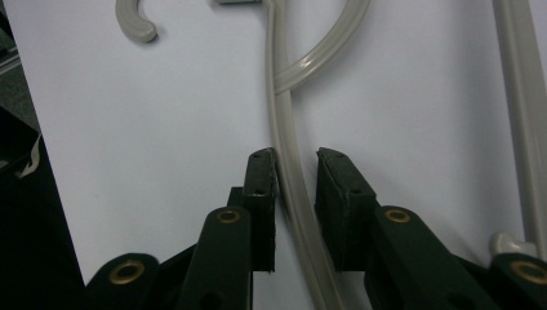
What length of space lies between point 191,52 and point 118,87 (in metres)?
0.040

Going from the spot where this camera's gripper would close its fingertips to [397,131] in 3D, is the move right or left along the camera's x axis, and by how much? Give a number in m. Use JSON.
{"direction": "right", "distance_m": 0.043}

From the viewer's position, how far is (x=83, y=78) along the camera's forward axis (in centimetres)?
14.2

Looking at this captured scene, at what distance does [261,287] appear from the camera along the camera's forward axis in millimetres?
101

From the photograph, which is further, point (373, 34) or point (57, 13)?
point (57, 13)

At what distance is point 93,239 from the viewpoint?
0.372ft

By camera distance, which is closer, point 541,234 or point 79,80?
point 541,234

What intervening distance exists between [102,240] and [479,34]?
0.185m

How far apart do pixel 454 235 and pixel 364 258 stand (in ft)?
0.164

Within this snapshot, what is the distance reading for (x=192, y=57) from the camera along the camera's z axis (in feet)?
0.455

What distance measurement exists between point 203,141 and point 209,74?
0.035 metres

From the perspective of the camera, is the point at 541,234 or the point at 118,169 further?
the point at 118,169

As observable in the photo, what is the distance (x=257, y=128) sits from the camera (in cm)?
12.2

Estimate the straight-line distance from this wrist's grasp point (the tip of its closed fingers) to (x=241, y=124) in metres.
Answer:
0.032

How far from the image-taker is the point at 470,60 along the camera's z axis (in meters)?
0.122

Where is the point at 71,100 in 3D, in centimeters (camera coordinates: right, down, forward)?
(-10.0, -2.7, 13.8)

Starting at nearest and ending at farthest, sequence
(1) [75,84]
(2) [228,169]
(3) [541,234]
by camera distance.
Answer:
(3) [541,234], (2) [228,169], (1) [75,84]

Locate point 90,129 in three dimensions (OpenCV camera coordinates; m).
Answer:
(-0.086, -0.012, 0.131)

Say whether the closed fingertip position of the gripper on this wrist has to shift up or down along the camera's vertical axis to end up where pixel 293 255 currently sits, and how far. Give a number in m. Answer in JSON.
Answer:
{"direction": "down", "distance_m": 0.029}

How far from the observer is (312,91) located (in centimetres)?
12.5

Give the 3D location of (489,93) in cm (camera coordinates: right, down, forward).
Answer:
(9.0, -2.5, 11.6)

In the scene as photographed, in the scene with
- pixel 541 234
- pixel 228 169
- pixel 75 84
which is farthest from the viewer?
pixel 75 84

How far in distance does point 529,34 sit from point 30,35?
0.236m

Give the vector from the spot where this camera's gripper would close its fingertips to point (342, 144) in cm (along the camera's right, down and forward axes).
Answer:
(2.0, -1.1, 0.4)

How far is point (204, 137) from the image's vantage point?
12.4 centimetres

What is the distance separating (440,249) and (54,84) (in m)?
0.178

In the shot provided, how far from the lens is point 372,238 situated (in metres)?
0.068
